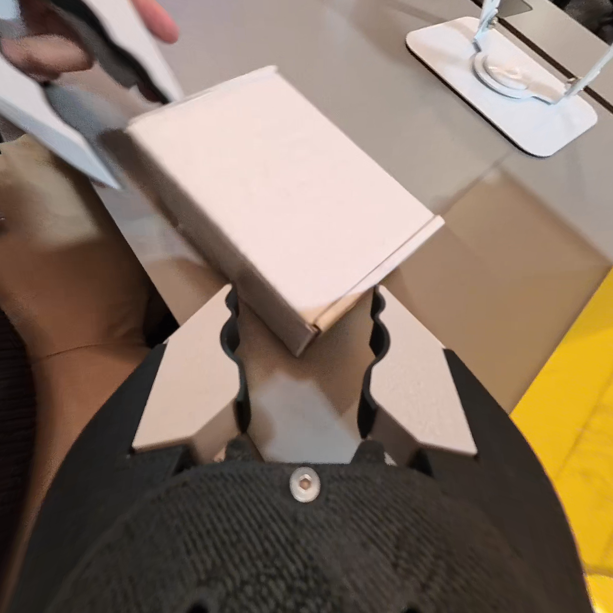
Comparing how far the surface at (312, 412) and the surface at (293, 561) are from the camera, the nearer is the surface at (293, 561).
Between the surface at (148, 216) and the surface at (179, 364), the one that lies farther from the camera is the surface at (148, 216).
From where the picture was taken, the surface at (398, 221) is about 5.7 in away.
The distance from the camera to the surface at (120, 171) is 7.5 in.
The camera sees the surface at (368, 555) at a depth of 1.6 in.
